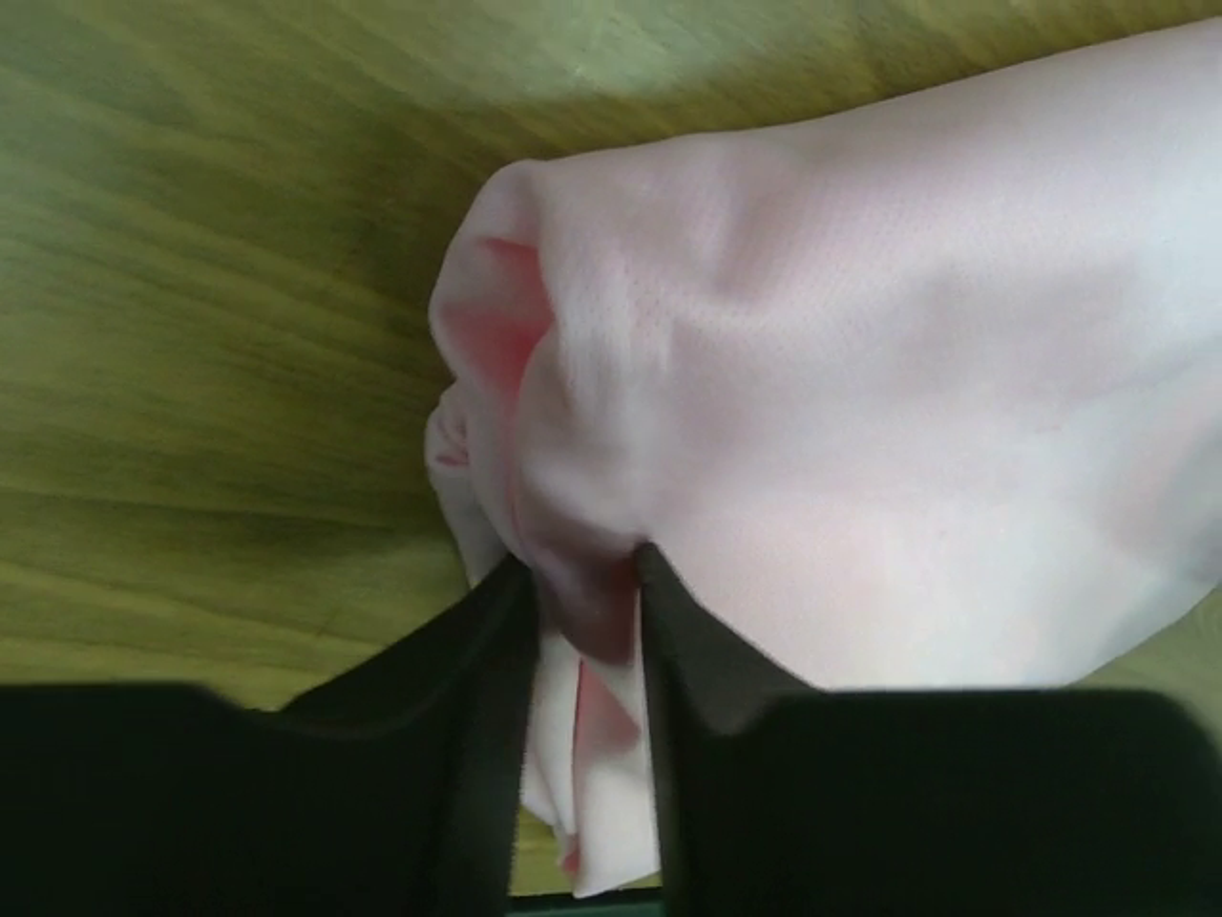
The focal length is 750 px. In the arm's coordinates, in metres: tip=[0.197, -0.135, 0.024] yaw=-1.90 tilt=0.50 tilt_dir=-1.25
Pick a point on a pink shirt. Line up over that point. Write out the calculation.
Pink shirt: at (860, 383)
Where the gripper would land: (584, 561)
Error right in the image ≈ 0.037 m
Error up in the image ≈ 0.044 m
Image right, in the arm's axes = (cos(yaw), sin(yaw)) = (cos(-1.90), sin(-1.90)) = (-0.323, -0.946)
Image up, in the arm's axes = (-sin(yaw), cos(yaw)) = (0.946, -0.323)
Move = error right × image right + error up × image up = 0.037 × (-0.323, -0.946) + 0.044 × (0.946, -0.323) = (0.030, -0.049) m
New position = tip + move = (0.197, -0.135) + (0.030, -0.049) = (0.227, -0.184) m
Distance to move = √(0.030² + (-0.049)²) = 0.057 m
Lined up before the move (within 0.02 m)? 0.057 ≥ 0.02, so no
